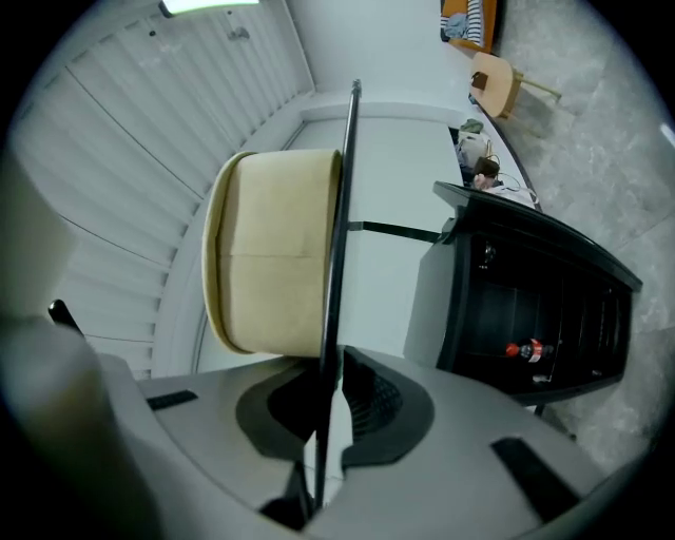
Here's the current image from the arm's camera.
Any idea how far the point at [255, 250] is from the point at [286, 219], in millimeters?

Looks like 21 millimeters.

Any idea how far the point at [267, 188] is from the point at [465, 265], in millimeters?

Looks like 352 millimeters.

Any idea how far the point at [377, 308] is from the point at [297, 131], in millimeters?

Looks like 2600 millimeters.

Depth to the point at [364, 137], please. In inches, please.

Approximately 60.4 inches.

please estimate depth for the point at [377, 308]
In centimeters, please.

I'd estimate 96.8 centimeters.

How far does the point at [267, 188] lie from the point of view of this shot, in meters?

The depth is 0.072 meters.

